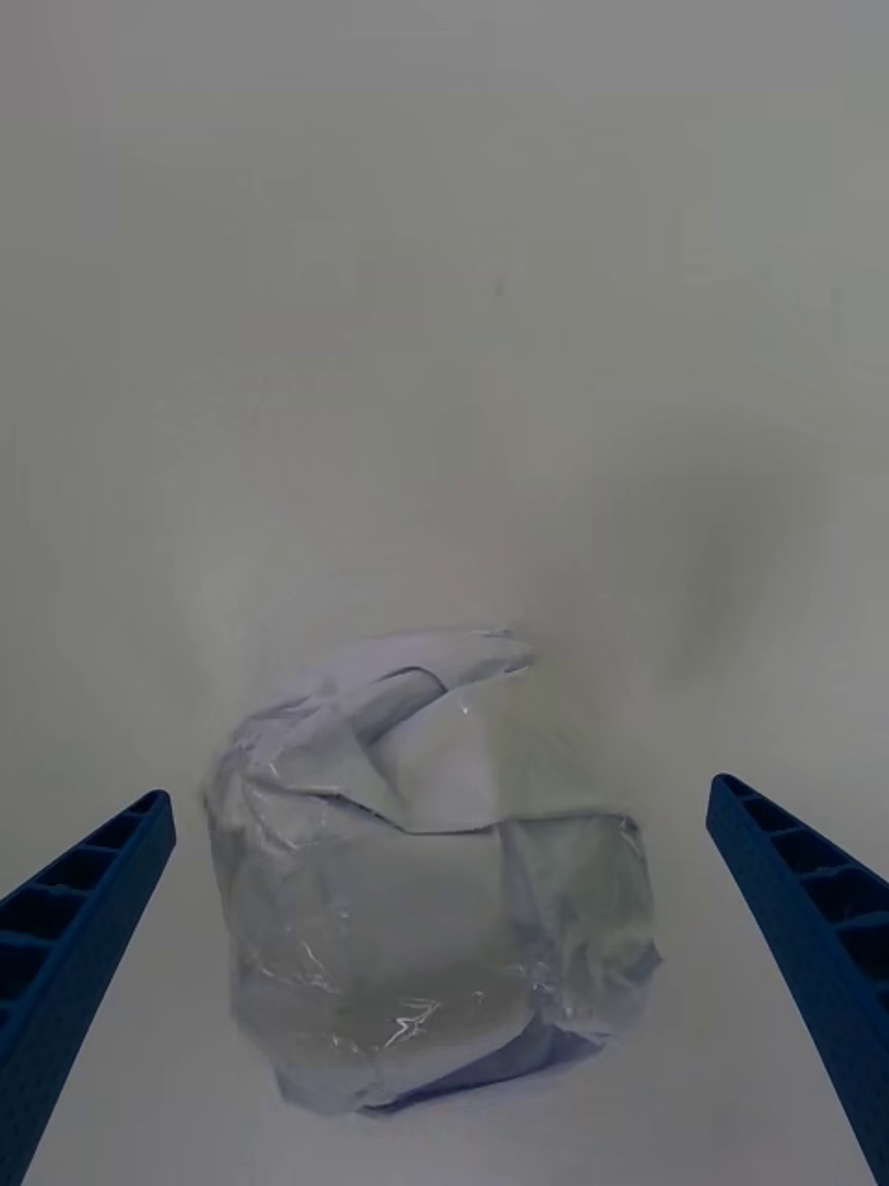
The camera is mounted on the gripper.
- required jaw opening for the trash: 2.3 inches
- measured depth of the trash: 3.7 inches
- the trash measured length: 3.4 inches
